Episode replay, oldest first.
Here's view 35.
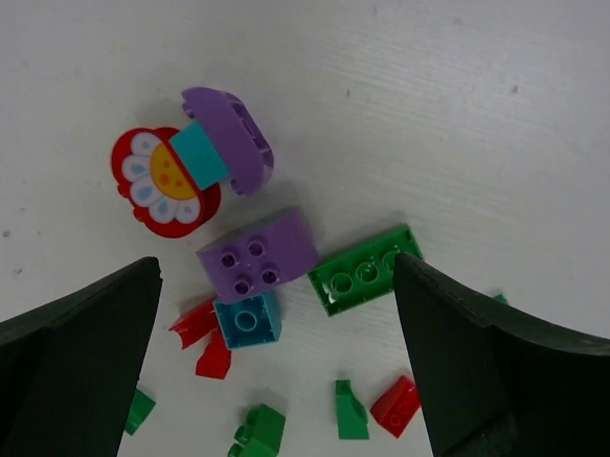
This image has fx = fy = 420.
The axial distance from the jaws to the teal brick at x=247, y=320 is 26 mm.
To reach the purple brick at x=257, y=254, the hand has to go left.
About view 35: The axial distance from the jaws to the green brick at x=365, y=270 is 45 mm.
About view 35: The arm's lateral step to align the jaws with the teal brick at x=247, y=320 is 20 mm left.
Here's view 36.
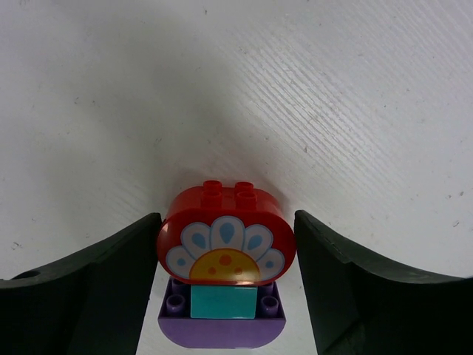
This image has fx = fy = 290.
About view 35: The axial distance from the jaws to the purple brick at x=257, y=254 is 38 mm.
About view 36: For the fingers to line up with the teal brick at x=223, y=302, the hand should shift 2 mm left.
